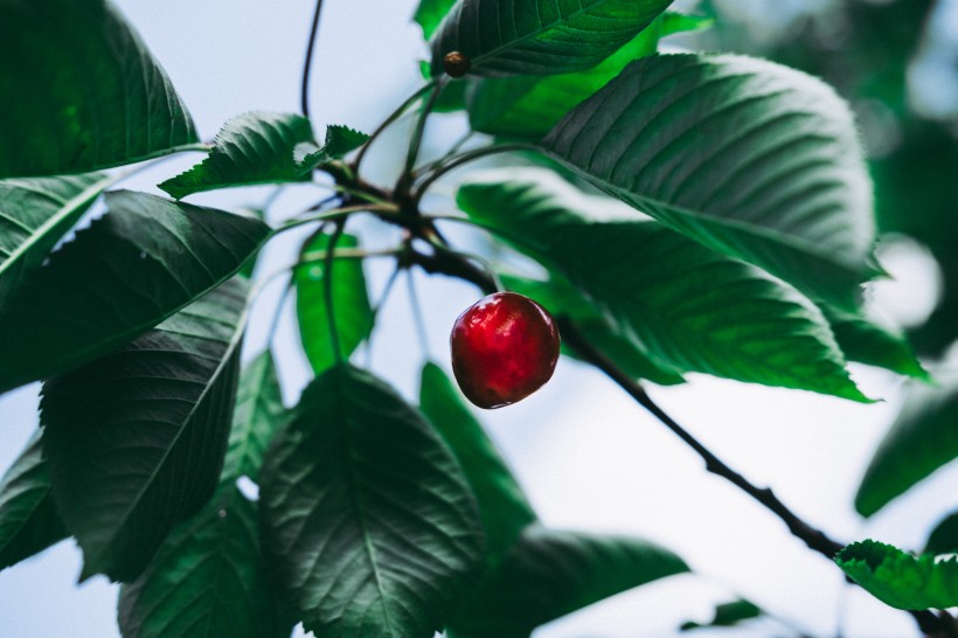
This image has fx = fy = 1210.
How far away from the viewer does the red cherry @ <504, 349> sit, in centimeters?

23.0 centimeters

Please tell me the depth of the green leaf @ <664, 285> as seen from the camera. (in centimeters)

25.0 centimeters

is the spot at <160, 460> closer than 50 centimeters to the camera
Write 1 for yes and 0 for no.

1

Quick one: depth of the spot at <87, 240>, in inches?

8.0 inches

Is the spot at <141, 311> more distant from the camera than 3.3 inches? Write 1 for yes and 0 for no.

1

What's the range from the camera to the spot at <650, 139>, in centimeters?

20.3 centimeters

